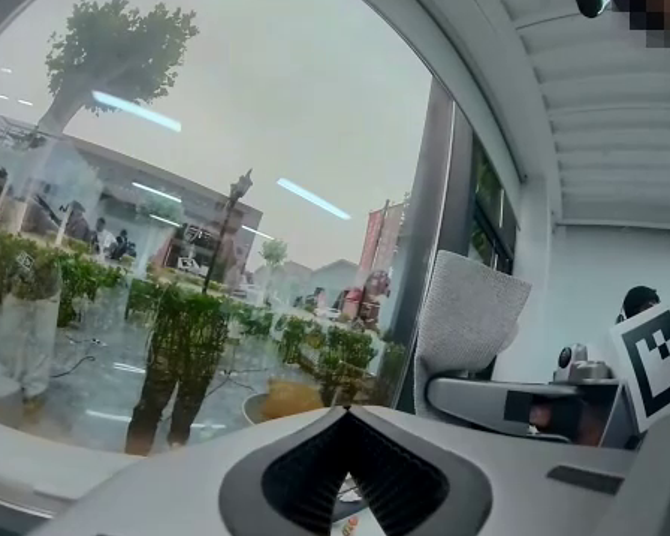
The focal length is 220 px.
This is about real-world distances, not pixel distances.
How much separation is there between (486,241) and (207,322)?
137.8 cm

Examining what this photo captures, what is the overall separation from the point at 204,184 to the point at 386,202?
0.588m

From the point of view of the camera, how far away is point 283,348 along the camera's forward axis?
1.920 feet

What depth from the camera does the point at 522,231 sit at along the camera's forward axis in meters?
1.390

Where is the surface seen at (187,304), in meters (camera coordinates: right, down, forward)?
(-0.342, 0.077, 0.466)

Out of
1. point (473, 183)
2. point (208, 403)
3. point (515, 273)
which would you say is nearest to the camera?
point (208, 403)

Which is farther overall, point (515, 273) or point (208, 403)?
point (515, 273)

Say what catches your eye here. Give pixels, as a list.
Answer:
- window glass (159,220)

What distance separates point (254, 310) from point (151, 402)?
1.124ft

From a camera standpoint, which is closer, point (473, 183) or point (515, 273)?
point (473, 183)

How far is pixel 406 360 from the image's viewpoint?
813 mm

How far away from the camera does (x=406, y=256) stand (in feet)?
2.775

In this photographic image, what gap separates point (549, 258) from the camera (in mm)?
1225

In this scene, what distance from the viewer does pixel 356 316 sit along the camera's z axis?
720 mm

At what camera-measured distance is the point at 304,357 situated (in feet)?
2.021

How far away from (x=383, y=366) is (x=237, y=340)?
525 mm

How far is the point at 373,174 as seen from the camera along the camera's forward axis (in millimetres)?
776

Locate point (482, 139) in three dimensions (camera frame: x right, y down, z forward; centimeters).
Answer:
(70.0, -64.1, 92.0)
